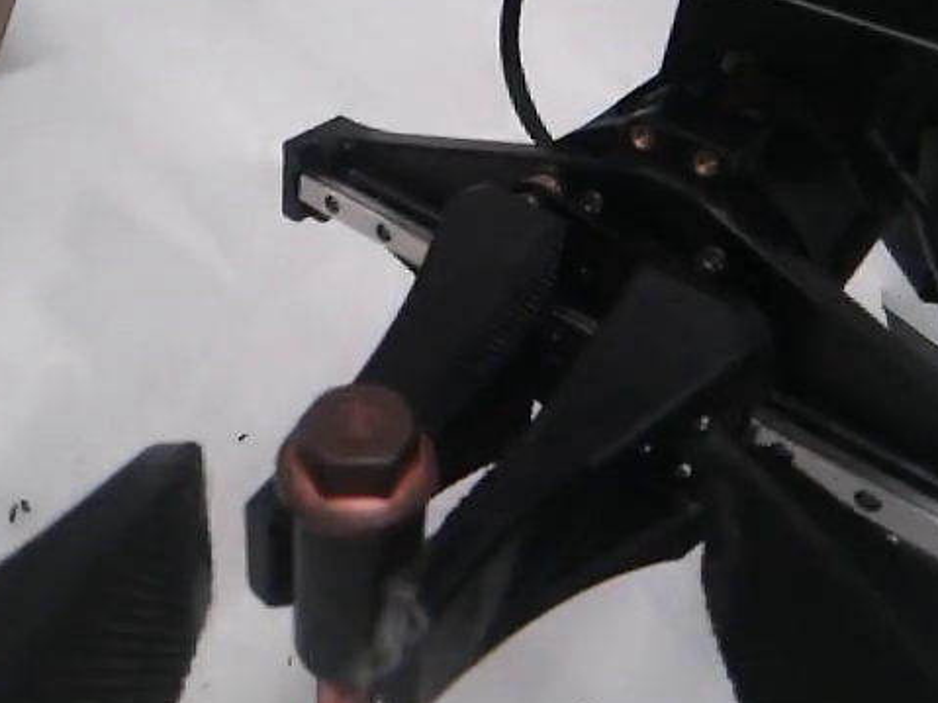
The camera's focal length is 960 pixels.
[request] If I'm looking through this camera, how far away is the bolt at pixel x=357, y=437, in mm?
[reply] That's 113 mm.
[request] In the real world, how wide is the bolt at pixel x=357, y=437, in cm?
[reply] About 1.5 cm across.
